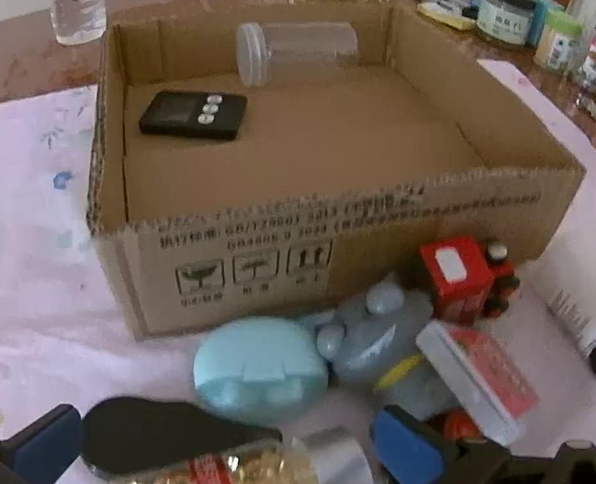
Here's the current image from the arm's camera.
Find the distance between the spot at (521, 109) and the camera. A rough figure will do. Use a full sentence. The distance between the lens and the spot at (521, 109) is 273 millimetres.
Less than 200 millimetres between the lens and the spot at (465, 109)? no
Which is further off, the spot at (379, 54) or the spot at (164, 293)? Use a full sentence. Between the spot at (379, 54) and the spot at (164, 293), the greater distance from the camera belongs to the spot at (379, 54).
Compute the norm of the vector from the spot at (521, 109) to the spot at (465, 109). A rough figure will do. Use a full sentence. The spot at (521, 109) and the spot at (465, 109) are 63 millimetres apart.
